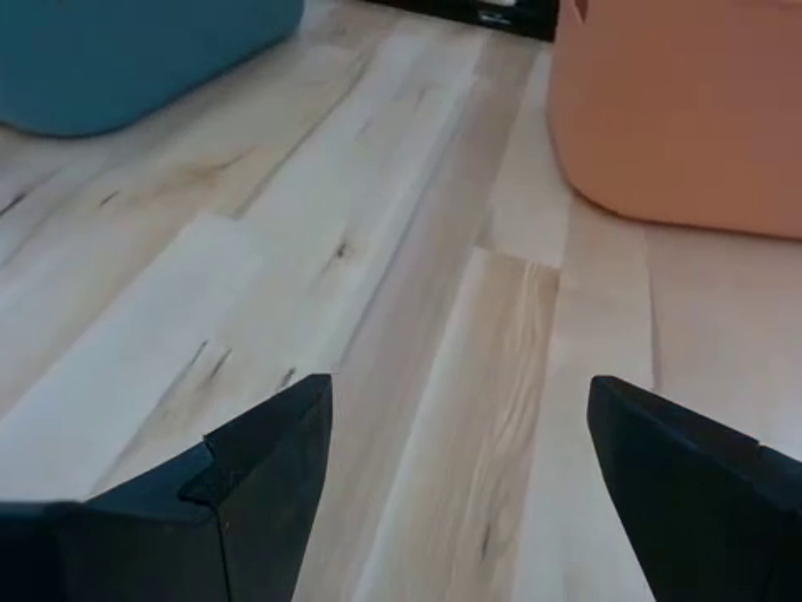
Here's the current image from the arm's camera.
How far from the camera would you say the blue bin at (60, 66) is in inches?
10.2 inches
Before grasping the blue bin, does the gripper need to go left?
yes
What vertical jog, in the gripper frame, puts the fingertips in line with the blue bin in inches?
up: 3.0 inches
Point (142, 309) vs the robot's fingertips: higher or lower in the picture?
higher
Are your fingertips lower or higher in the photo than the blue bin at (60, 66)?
lower
